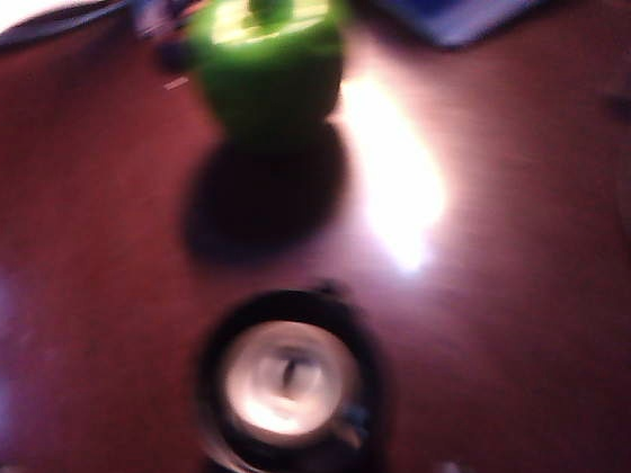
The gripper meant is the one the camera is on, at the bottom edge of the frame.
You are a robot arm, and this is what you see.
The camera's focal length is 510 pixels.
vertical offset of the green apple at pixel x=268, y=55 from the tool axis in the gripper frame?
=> up 46 millimeters
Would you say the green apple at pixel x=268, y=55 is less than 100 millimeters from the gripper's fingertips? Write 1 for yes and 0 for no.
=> 0
